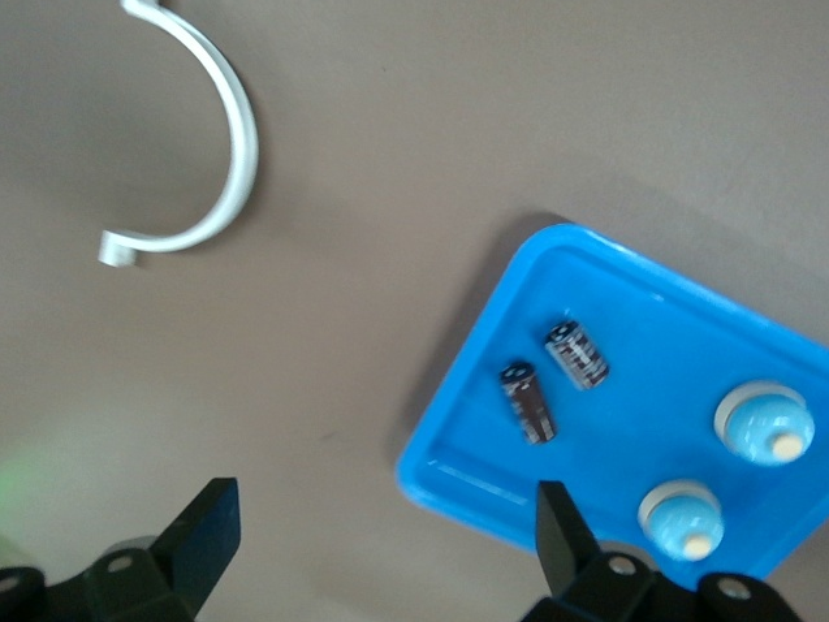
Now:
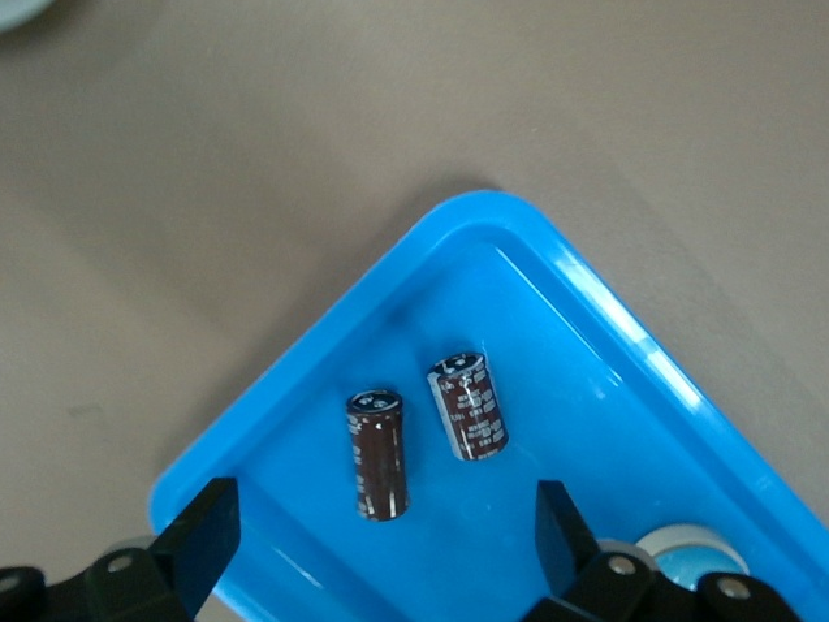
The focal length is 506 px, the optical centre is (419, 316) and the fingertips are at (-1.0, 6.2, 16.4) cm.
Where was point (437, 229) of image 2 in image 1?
[526, 259]
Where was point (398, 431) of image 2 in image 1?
[537, 385]
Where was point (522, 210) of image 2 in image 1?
[577, 229]
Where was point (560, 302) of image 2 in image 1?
[614, 272]
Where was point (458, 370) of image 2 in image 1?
[564, 336]
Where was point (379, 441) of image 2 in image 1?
[530, 395]
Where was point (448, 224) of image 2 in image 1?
[532, 254]
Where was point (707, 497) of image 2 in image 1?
[759, 360]
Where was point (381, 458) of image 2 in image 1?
[534, 405]
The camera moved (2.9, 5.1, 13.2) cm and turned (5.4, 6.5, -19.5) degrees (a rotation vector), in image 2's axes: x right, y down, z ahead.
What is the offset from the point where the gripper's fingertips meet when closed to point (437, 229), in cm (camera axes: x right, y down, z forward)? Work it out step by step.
Match in image 1: (526, 259)
Lens distortion: small
Corrected for the turn = (526, 259) rotated by (-5.4, -6.5, 19.5) degrees = (473, 335)
Shift in y = 335 - 229 = 106 px
Pixels from centre = 335 - 316 = 19 px
Depth = (focal length * move down - pixels from centre * move ahead) / shift = (506 * 5.1 - 19 * 13.2) / 106 = (2580.6 - 250.8) / 106 = 2329.8 / 106 = 22.0 cm
Right of the camera = (x - centre x) * depth / focal length = (437 - 419) * 22.0 / 506 = 0.8 cm
Down from the camera = (y - centre y) * depth / focal length = (229 - 316) * 22.0 / 506 = -3.8 cm
From the fingertips = (right, down, depth) - fingertips = (0.8, -3.8, 22.0) - (-1.0, 6.2, 16.4) = (1.8, -10.0, 5.6) cm
Between the fingers? no
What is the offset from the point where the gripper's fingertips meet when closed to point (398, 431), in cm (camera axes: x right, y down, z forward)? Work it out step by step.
Match in image 1: (537, 385)
Lens distortion: small
Corrected for the turn = (537, 385) rotated by (-5.4, -6.5, 19.5) degrees = (443, 458)
Shift in x = 443 - 398 = 45 px
Pixels from centre = 443 - 419 = 24 px
Depth = (focal length * move right - pixels from centre * move ahead) / shift = (506 * 2.9 - 24 * 13.2) / 45 = (1467.4 - 316.8) / 45 = 1150.6 / 45 = 25.6 cm
Right of the camera = (x - centre x) * depth / focal length = (398 - 419) * 25.6 / 506 = -1.1 cm
Down from the camera = (y - centre y) * depth / focal length = (431 - 316) * 25.6 / 506 = 5.8 cm
From the fingertips = (right, down, depth) - fingertips = (-1.1, 5.8, 25.6) - (-1.0, 6.2, 16.4) = (-0.1, -0.4, 9.2) cm
Between the fingers? no
